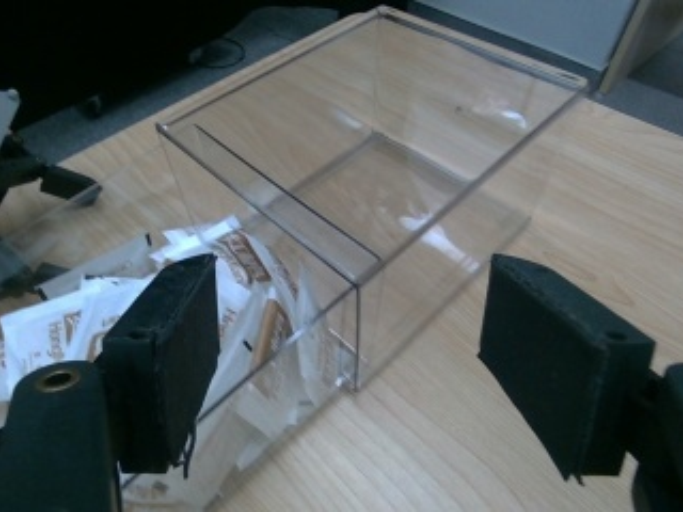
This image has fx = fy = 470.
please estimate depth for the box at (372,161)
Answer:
About 394 mm
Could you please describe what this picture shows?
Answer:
Two dark gripper fingers are in front of clear plastic containers on a light wood-grain surface, with one section empty and another holding a pile of white and brown packets.
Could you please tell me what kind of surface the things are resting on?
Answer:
A light wood-grain surface
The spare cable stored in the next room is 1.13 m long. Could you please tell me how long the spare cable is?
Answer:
The spare cable is 1.13 m long.
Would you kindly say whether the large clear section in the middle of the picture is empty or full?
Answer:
Empty
